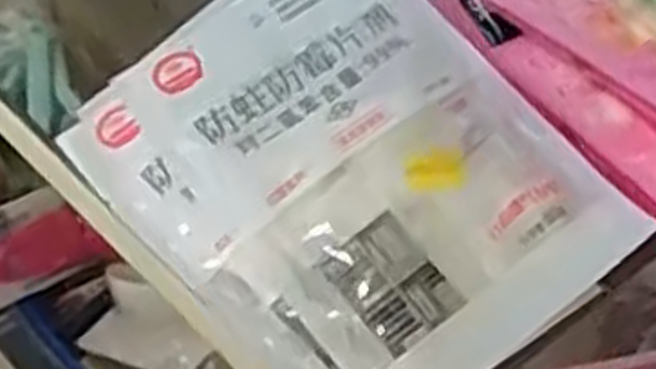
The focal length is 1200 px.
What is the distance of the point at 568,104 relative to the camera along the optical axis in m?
0.549

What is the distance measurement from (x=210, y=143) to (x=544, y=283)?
0.144 meters

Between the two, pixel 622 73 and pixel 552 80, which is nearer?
pixel 622 73

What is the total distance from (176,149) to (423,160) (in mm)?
102

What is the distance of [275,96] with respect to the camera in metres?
0.497

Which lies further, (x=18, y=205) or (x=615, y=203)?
(x=18, y=205)

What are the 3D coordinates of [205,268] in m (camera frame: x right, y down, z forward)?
(-0.050, 0.034, 0.486)

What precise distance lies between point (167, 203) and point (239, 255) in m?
0.040

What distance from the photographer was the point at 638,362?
20.25 inches

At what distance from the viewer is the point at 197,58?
19.44 inches

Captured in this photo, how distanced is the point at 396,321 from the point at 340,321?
0.021 m

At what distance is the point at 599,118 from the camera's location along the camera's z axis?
1.757 ft

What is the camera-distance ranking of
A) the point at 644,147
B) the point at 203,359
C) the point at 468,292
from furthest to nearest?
1. the point at 203,359
2. the point at 644,147
3. the point at 468,292

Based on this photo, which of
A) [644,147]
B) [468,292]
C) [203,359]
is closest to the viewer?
[468,292]

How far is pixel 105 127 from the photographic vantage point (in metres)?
0.497

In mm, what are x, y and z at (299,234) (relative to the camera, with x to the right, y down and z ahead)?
(-11, 19, 468)

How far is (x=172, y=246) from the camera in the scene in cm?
49.2

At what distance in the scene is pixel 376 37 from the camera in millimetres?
514

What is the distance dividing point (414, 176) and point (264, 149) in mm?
61

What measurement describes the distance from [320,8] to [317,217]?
104mm

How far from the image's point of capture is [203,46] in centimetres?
50.2

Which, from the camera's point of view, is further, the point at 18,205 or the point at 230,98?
the point at 18,205

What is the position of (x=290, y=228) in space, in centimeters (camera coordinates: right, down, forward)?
(-1.5, 1.7, 46.8)
